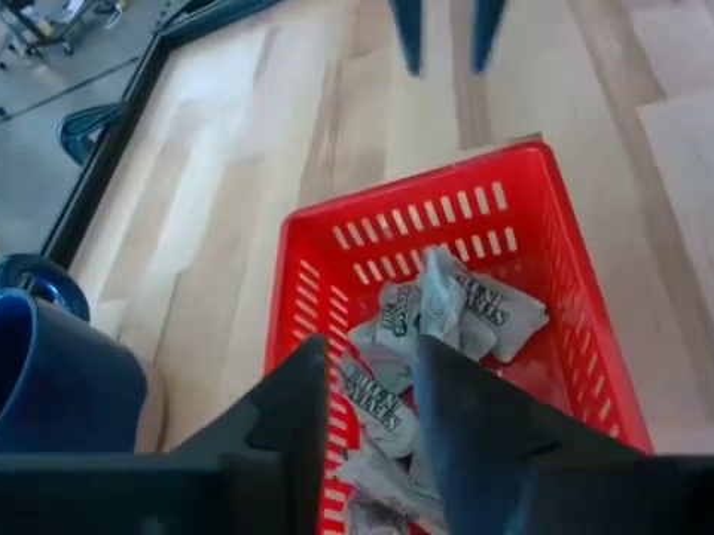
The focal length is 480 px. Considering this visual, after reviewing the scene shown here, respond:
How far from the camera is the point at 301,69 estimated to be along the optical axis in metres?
0.39

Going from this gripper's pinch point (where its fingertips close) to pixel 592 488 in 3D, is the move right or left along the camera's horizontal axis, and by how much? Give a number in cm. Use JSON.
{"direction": "right", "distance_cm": 1.9}

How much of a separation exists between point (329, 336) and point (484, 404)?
0.473ft

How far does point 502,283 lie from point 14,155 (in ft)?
11.73

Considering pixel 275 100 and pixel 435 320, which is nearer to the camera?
pixel 435 320

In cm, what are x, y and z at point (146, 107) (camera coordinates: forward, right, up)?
(47.7, -21.4, 16.3)

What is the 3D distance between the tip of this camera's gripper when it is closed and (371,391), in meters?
0.09

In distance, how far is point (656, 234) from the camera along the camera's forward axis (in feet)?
0.67

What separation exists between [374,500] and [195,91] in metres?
0.41

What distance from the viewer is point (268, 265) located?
28.5cm

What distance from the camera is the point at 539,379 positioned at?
7.42 inches

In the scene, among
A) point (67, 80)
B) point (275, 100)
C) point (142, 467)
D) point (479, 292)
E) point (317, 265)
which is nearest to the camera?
point (142, 467)

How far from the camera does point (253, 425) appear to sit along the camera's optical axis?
6.4cm

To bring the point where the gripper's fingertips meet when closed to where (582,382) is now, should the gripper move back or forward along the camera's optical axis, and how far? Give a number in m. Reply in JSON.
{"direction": "forward", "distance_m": 0.050}

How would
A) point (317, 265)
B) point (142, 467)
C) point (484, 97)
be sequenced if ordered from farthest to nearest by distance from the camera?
point (484, 97) → point (317, 265) → point (142, 467)

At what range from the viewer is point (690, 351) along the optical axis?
176 millimetres

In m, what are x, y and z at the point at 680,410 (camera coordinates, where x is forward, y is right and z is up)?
(0.168, 0.109, -0.049)

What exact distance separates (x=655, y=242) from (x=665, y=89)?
0.09 m

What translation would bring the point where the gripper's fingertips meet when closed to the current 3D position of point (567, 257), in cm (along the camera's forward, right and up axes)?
(4.9, 6.4, 2.3)

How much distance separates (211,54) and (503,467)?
51.1 cm

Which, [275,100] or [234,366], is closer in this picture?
[234,366]

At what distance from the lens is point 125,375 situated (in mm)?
233

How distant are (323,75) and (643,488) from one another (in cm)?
37.8

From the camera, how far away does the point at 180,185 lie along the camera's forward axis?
1.225 feet

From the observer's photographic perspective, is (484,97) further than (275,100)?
No

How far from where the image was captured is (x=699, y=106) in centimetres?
22.9

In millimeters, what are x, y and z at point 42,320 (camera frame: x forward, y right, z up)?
(202, -138, -23)
